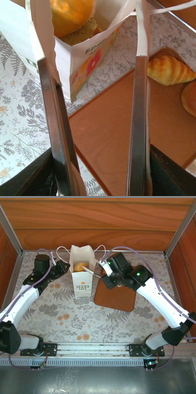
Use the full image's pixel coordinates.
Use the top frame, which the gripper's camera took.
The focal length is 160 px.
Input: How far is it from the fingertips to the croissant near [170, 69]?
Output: 35.7 cm
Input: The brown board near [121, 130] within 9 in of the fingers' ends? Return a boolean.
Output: false
